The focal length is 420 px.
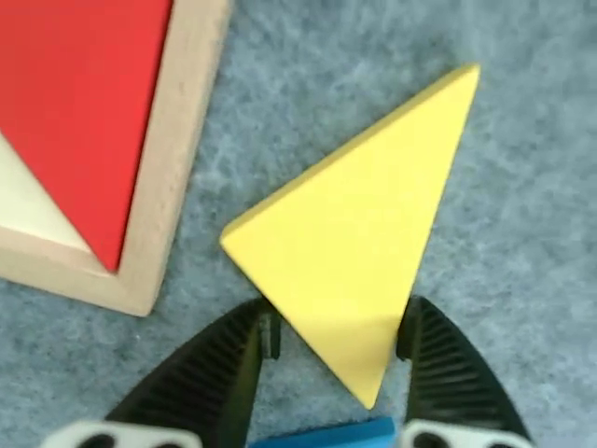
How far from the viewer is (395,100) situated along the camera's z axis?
9.6cm

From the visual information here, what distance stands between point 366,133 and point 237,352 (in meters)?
0.058

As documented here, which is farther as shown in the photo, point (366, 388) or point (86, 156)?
point (366, 388)

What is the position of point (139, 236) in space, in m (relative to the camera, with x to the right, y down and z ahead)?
(-0.041, 0.003, 0.102)

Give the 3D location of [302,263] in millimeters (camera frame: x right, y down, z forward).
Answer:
(-2, 10, 105)

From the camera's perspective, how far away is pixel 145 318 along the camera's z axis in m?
0.122

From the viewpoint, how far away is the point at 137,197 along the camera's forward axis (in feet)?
0.321

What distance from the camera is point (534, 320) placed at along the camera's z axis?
12.0cm

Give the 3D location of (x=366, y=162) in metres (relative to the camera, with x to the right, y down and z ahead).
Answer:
(0.012, -0.014, 0.092)

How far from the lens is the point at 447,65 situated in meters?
0.093

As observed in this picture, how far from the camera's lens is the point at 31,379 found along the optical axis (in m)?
0.132

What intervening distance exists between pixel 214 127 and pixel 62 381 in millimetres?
96

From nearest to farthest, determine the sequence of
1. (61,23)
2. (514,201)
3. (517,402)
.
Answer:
1. (61,23)
2. (514,201)
3. (517,402)

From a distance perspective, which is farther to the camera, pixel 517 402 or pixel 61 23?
pixel 517 402

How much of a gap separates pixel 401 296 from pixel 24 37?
3.96 inches

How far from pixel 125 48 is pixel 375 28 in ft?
0.170

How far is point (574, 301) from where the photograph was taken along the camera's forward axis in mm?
118

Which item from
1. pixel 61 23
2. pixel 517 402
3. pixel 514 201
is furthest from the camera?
pixel 517 402

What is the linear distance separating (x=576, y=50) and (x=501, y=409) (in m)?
0.077

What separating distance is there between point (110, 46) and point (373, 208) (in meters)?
0.064

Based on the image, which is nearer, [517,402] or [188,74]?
[188,74]

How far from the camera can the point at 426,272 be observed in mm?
114

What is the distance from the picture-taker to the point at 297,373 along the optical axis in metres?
0.129
